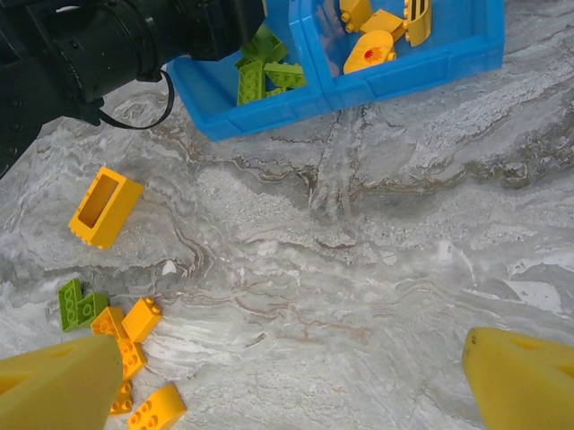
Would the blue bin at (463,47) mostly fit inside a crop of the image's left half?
no
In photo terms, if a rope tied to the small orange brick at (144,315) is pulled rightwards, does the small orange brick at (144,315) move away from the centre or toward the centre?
toward the centre
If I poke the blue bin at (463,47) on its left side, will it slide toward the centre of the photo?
no
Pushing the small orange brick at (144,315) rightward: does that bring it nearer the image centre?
yes
